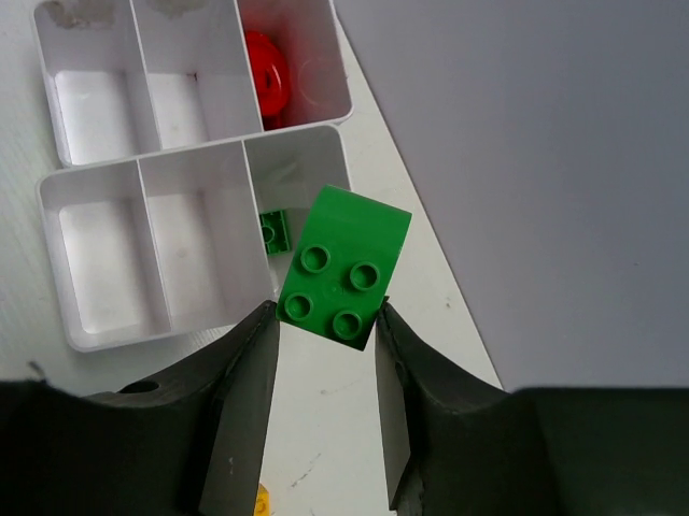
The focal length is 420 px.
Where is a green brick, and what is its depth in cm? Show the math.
Location: (348, 249)
Opposite edges: (318, 333), (366, 199)
Apparent size = sqrt((366 - 318)^2 + (333 - 199)^2) = 142 px
True size: about 4.6 cm
Distance = focal length * true size / apparent size = 420 * 4.6 / 142 = 13.6 cm
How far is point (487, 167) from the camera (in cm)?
34.8
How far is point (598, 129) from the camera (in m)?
0.268
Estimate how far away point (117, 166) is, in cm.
22.0
